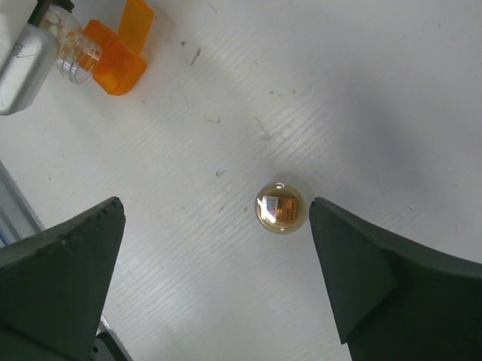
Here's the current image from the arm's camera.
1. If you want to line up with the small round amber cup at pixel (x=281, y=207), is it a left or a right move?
I'd say right.
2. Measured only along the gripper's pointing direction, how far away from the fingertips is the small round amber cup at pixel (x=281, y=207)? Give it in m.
Roughly 0.045 metres.
